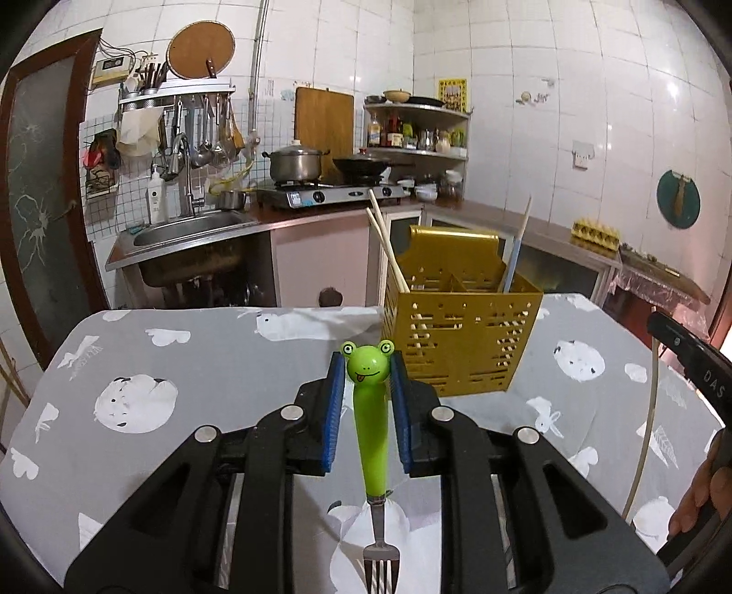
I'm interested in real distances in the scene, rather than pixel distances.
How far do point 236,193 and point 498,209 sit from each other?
157.4cm

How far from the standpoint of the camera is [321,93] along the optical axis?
55.14 inches

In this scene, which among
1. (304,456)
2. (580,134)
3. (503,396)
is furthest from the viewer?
(580,134)

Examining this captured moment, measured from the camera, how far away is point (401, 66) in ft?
5.595

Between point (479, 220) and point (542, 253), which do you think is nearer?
point (542, 253)

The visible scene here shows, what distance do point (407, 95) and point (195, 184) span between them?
1.393 metres

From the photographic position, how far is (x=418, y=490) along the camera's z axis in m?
0.189

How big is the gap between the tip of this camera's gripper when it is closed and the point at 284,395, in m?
0.184

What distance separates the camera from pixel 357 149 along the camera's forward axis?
1769mm

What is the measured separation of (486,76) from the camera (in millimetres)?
1421

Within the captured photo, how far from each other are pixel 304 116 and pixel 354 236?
0.815m

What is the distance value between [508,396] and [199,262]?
3.286ft

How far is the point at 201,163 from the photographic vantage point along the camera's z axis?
41.70 inches

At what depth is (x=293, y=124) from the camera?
1.396 m

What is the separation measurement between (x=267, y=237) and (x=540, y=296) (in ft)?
3.172

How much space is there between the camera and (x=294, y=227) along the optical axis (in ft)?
3.536

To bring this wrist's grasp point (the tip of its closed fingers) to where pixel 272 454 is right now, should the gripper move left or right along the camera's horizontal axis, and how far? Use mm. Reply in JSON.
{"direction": "left", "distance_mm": 22}

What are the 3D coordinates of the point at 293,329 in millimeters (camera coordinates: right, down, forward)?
(-100, 53, 378)

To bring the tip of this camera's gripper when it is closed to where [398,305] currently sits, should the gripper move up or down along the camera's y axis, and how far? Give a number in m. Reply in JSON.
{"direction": "up", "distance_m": 0.023}

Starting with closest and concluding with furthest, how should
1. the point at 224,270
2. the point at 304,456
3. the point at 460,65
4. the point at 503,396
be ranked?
the point at 304,456
the point at 503,396
the point at 224,270
the point at 460,65

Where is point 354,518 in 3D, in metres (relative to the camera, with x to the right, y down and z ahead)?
(-0.008, 0.174, 0.164)

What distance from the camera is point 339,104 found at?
151.5 cm

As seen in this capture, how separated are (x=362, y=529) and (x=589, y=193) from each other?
6.214 ft

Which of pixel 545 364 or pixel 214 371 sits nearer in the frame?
pixel 214 371

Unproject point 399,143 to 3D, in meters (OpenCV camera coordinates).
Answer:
(0.223, -0.990, 1.708)

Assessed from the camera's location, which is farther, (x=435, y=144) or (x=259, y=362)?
(x=435, y=144)

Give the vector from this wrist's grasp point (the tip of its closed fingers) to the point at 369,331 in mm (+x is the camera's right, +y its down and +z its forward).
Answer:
(5, 20, 255)
